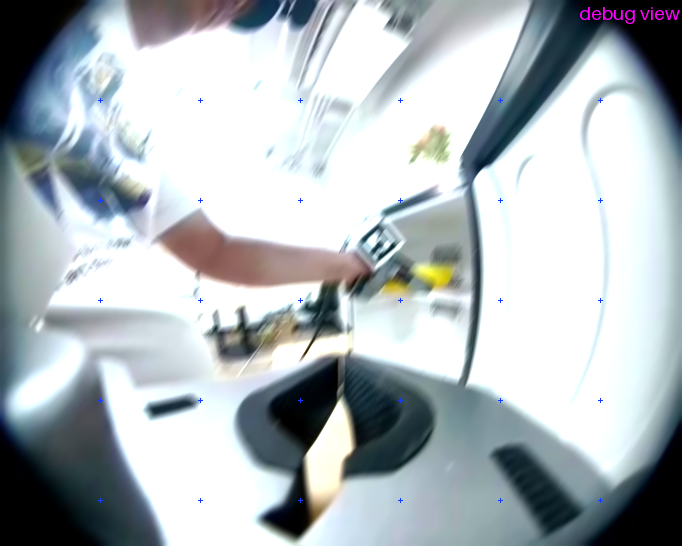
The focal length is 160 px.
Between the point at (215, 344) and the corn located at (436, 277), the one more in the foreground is the corn located at (436, 277).
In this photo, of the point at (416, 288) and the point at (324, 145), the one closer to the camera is the point at (416, 288).
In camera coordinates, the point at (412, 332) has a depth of 0.51 m.
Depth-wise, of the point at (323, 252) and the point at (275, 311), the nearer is the point at (323, 252).
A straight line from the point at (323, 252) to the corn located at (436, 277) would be 0.24 m long.
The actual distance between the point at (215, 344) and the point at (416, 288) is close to 2.89 m.
